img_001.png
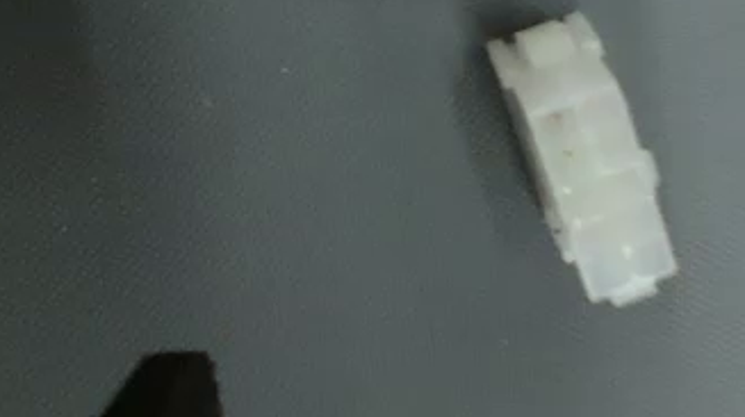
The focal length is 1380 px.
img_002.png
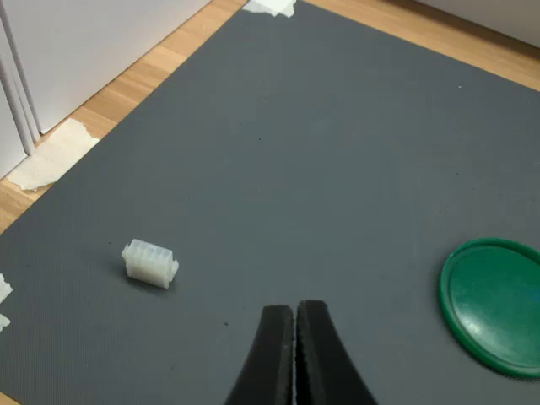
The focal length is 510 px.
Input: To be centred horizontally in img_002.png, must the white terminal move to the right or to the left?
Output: right
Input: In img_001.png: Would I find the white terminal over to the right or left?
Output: right
